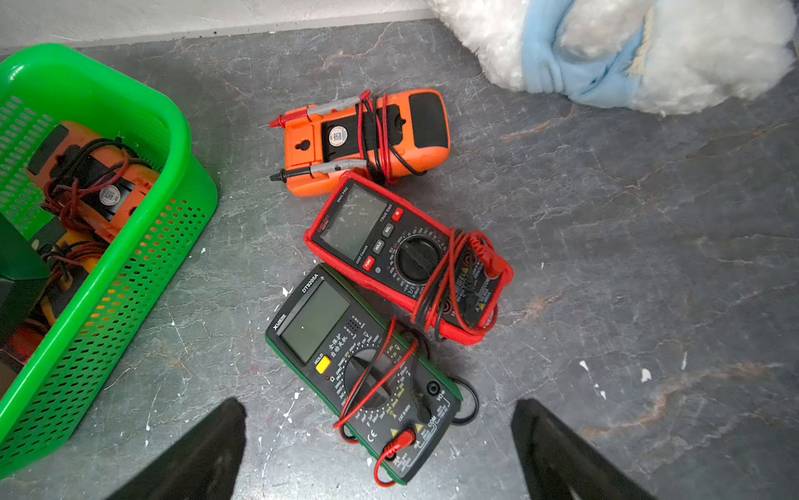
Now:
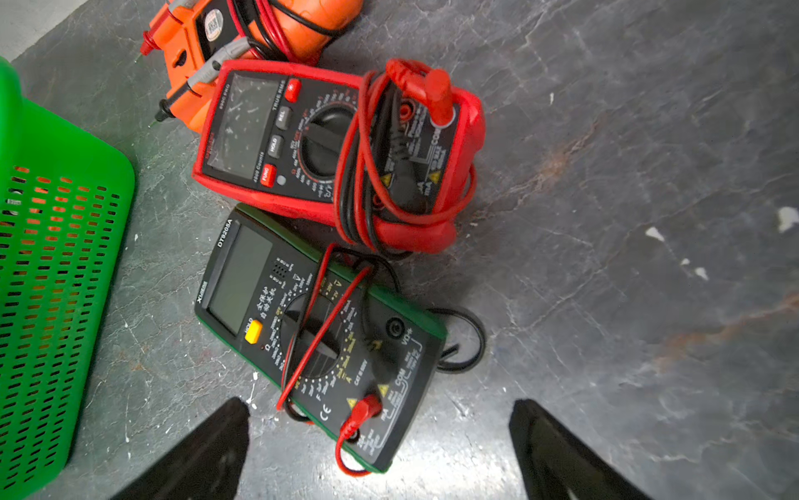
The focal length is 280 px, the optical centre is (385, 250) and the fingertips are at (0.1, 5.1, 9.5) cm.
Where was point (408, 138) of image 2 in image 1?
[469, 276]
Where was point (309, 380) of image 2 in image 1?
[363, 410]
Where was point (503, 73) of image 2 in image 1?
[517, 239]
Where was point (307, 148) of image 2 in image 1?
[401, 256]
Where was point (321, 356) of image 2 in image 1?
[377, 394]
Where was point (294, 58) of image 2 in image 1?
[390, 180]
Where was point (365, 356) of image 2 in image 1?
[409, 402]
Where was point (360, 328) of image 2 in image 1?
[409, 383]
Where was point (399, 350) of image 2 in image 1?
[434, 403]
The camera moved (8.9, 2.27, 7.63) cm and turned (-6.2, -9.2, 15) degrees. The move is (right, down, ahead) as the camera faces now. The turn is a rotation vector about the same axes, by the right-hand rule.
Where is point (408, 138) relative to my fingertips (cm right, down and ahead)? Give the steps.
Match in image 1: (469, 276)
Lens distortion: small
With the camera's turn undone = (469, 276) rotated by (6.2, 9.2, -15) degrees = (521, 216)
Shift in x = 521 - 408 = 113 px
Pixels from centre = 521 - 385 = 136 px
Depth = (focal length * move right - pixels from centre * move ahead) / shift = (280 * 8.9 - 136 * 7.63) / 113 = (2492 - 1037.68) / 113 = 1454.32 / 113 = 12.9 cm
Right of the camera ≈ 1.1 cm
Down from the camera ≈ -4.8 cm
From the fingertips = (right, down, depth) - fingertips = (1.1, -4.8, 12.9) - (0.1, 5.1, 9.5) = (1.0, -9.9, 3.4) cm
Is that point where the fingertips would close? no
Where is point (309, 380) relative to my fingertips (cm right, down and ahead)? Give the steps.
Match in image 1: (363, 410)
Lens distortion: small
With the camera's turn undone = (363, 410) rotated by (6.2, 9.2, -15) degrees = (444, 368)
Shift in x = 444 - 309 = 135 px
Pixels from centre = 444 - 385 = 59 px
Depth = (focal length * move right - pixels from centre * move ahead) / shift = (280 * 8.9 - 59 * 7.63) / 135 = (2492 - 450.17) / 135 = 2041.83 / 135 = 15.1 cm
Right of the camera ≈ -4.0 cm
Down from the camera ≈ 6.5 cm
From the fingertips = (right, down, depth) - fingertips = (-4.0, 6.5, 15.1) - (0.1, 5.1, 9.5) = (-4.1, 1.4, 5.6) cm
Is that point where the fingertips would close? no
